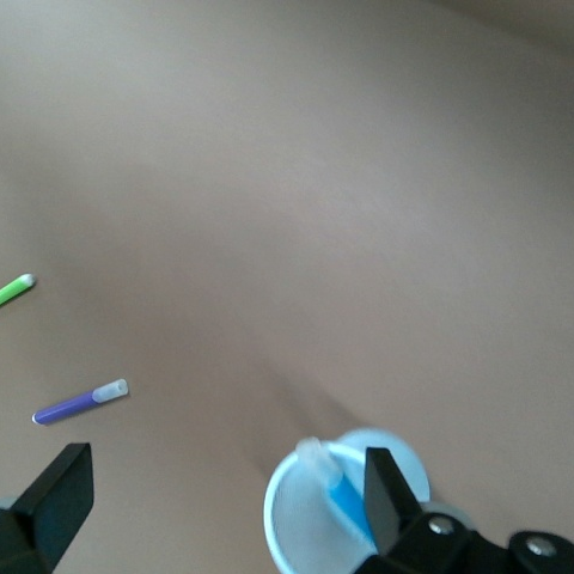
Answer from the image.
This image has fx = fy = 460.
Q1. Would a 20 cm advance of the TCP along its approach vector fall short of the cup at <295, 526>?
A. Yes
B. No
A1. B

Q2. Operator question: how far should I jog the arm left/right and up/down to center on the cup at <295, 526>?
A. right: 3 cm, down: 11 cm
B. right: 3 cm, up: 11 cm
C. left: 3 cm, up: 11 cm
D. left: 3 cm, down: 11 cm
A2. A

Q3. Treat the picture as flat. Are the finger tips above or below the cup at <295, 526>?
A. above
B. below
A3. A

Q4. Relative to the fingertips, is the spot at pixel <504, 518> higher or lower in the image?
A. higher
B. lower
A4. B

